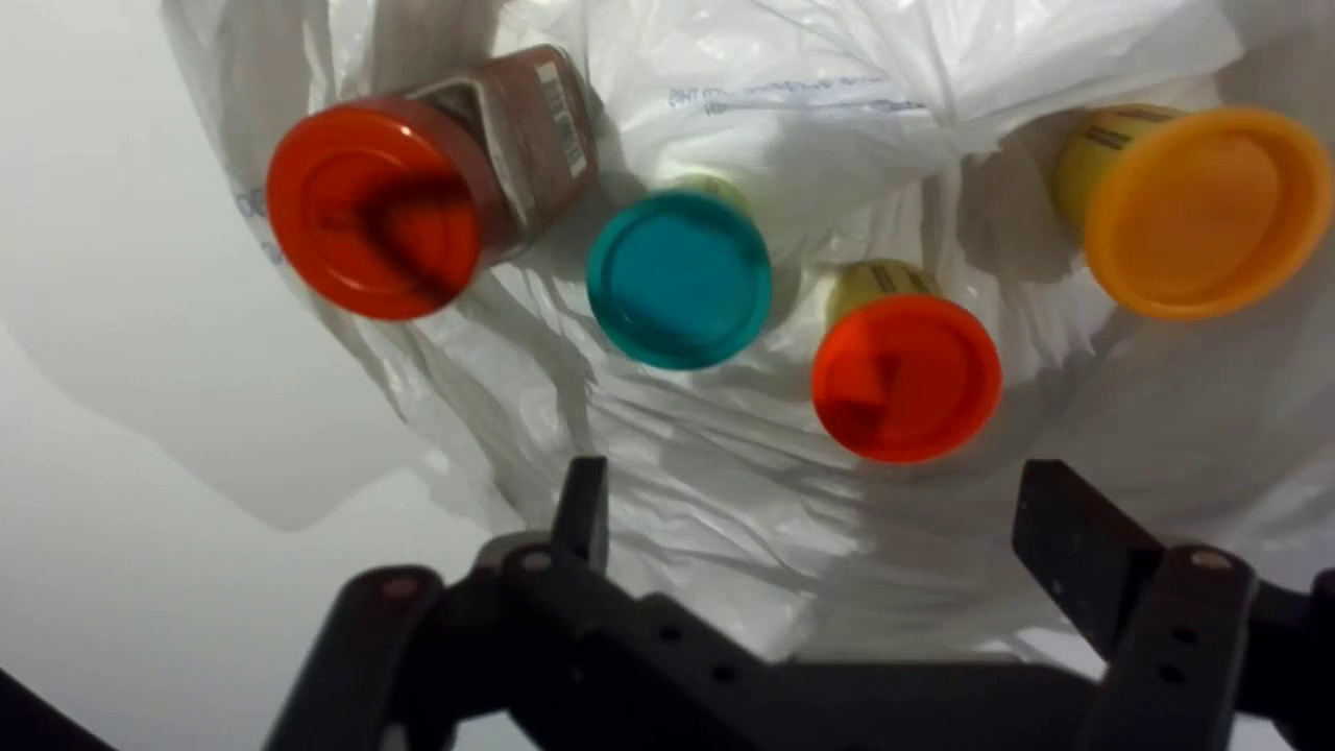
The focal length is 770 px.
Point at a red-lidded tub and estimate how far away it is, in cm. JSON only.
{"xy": [906, 378], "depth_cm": 20.3}
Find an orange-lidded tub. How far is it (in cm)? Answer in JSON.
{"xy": [1205, 213], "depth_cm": 17.9}
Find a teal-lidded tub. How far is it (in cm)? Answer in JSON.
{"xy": [679, 281], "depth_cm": 20.2}
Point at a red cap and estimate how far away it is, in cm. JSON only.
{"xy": [375, 208], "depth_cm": 14.5}
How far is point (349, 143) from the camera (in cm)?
14.0
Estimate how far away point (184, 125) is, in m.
0.26
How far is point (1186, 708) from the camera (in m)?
0.08
